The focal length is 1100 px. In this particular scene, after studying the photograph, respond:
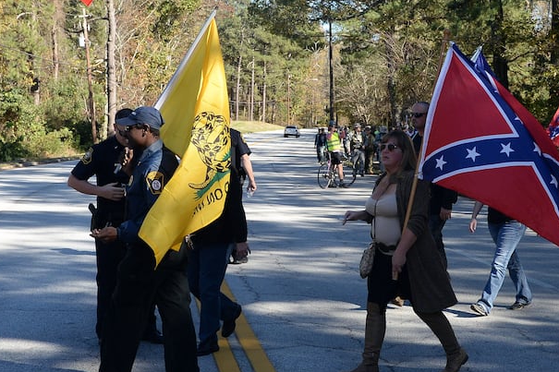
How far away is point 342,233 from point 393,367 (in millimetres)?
9217

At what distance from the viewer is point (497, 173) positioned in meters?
6.90

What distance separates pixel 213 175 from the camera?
6894 millimetres

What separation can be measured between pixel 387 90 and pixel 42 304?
5845 cm

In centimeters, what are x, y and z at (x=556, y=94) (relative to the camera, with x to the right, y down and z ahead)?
(733, -242, 2865)

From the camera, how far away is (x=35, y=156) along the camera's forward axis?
49.9 meters

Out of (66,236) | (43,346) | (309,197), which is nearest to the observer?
(43,346)

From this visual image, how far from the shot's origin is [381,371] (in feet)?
25.1

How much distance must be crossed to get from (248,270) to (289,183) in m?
19.2

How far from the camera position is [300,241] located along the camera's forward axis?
621 inches

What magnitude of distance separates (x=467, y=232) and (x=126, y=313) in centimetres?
1188

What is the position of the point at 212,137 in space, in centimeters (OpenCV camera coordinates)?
(-41, -30, 689)

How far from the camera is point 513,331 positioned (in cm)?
908

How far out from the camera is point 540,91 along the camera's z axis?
1203 inches

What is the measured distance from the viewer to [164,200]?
6.59 m

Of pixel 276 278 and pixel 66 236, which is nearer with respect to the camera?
pixel 276 278

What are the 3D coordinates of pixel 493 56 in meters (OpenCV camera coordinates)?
(6.18, -3.73, 31.39)

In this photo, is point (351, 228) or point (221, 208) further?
point (351, 228)

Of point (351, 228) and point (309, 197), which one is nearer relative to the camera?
point (351, 228)

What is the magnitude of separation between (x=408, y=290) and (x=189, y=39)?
2788 inches

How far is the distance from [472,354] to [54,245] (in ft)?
26.5

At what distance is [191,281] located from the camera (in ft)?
29.1

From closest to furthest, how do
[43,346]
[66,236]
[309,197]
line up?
1. [43,346]
2. [66,236]
3. [309,197]
